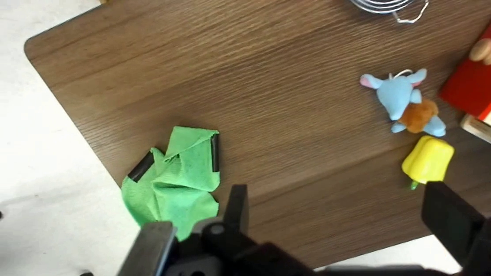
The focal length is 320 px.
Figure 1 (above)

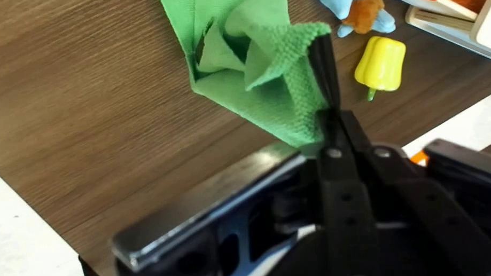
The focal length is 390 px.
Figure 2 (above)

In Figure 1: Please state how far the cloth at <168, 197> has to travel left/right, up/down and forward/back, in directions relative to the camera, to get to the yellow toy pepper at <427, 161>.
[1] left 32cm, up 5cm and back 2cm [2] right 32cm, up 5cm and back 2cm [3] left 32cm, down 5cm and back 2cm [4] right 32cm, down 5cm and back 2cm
[2]
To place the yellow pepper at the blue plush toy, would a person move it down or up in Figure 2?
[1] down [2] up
[2]
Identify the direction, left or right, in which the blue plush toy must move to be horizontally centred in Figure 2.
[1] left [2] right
[1]
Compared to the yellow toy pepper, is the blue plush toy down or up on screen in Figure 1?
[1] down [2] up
[2]
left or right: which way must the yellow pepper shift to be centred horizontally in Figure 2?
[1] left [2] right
[1]
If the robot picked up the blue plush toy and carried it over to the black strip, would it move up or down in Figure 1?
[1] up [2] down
[2]
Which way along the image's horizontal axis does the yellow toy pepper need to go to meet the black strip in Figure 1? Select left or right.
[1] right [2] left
[2]
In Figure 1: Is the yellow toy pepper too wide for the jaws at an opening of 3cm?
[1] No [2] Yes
[2]
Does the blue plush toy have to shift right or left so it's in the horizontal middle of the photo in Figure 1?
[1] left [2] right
[1]
